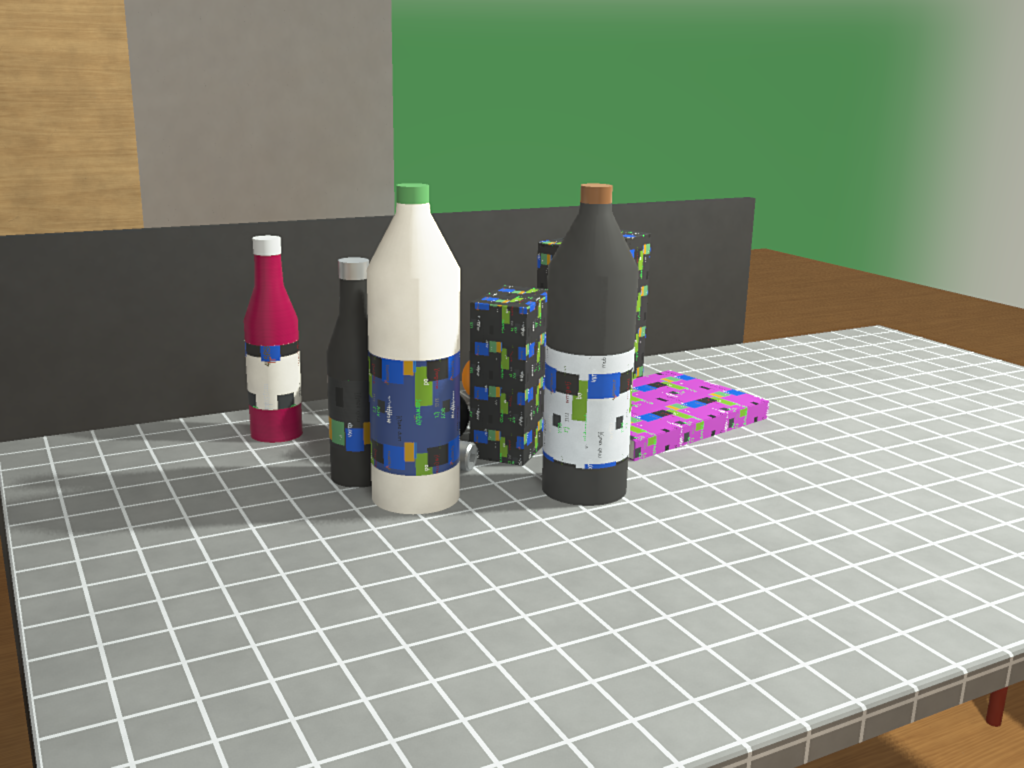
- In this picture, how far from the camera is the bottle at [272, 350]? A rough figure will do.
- 115cm
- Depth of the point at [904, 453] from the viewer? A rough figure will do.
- 118cm
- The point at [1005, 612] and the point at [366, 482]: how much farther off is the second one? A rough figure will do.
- 22cm
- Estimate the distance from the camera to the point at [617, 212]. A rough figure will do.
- 190cm
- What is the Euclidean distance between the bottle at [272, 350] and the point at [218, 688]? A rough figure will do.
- 50cm
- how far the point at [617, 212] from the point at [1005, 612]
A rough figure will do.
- 119cm
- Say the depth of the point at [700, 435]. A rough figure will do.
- 121cm
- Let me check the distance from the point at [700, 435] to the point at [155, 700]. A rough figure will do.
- 71cm
